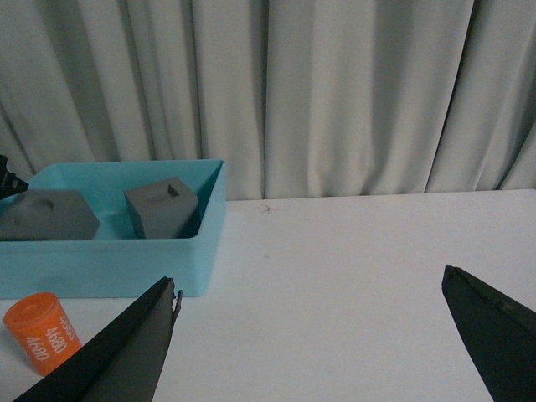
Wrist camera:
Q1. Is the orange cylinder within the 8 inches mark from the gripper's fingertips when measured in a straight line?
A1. no

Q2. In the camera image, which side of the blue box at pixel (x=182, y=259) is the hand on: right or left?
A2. right

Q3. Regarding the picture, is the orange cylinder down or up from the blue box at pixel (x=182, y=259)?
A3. down

